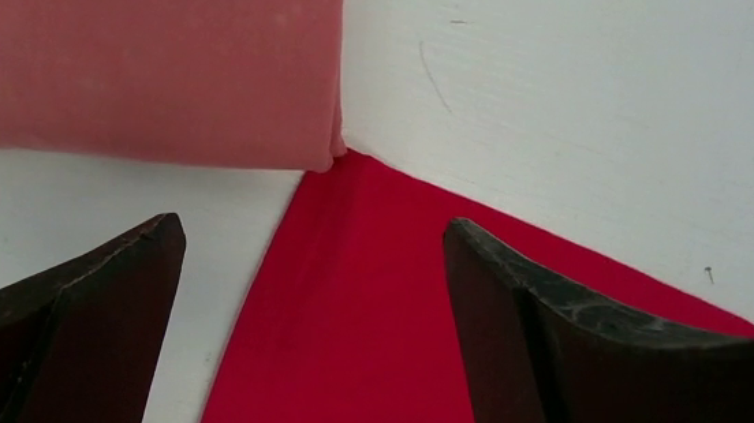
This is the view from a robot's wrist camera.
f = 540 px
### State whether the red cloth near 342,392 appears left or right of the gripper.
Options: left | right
right

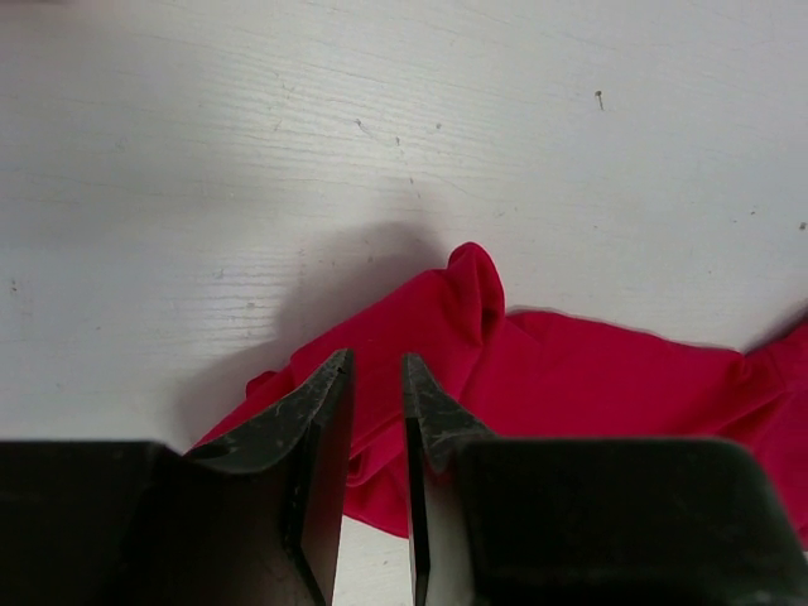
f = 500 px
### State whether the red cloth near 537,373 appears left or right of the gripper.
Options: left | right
right

